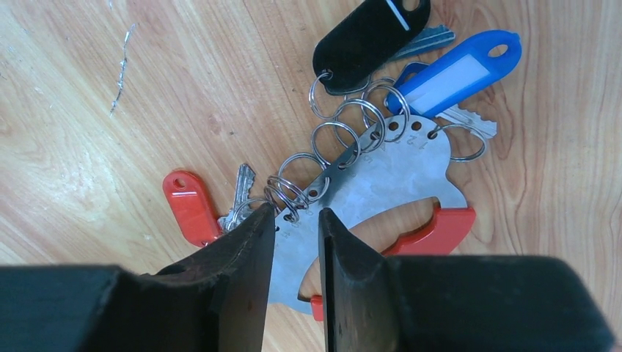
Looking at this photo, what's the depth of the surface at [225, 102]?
The depth of the surface at [225, 102] is 137 mm.
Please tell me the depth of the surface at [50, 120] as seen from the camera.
The z-distance from the camera to the surface at [50, 120] is 145 mm.
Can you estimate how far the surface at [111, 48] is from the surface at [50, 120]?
The straight-line distance between the surface at [50, 120] and the surface at [111, 48] is 51 mm.
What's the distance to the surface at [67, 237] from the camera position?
The surface at [67, 237] appears at a camera distance of 182 mm.
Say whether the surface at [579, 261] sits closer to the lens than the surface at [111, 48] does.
no
